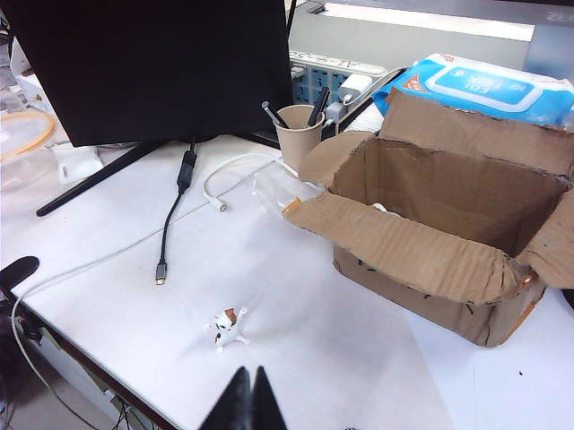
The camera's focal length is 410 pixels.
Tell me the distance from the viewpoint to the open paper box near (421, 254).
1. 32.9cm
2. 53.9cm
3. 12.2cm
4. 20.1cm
1. 32.9cm
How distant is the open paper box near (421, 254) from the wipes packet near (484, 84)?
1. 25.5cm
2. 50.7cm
1. 25.5cm
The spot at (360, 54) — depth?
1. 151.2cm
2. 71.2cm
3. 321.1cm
2. 71.2cm
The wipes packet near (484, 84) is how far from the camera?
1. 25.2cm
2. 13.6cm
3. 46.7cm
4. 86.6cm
3. 46.7cm
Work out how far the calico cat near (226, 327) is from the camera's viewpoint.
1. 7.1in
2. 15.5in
2. 15.5in
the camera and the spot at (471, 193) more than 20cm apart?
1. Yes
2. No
1. Yes
